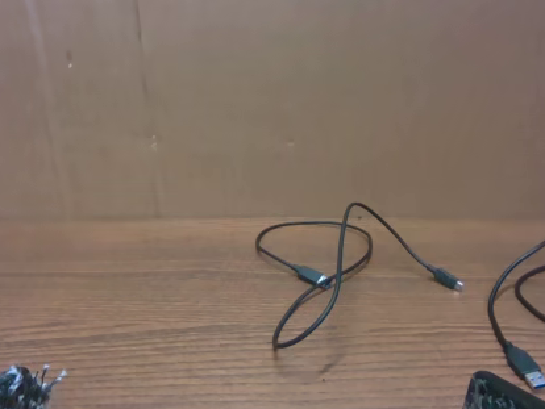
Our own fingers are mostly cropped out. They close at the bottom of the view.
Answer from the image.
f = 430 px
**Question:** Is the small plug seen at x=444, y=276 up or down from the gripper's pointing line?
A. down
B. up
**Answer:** A.

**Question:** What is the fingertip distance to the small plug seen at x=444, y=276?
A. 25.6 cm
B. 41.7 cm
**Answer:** B.

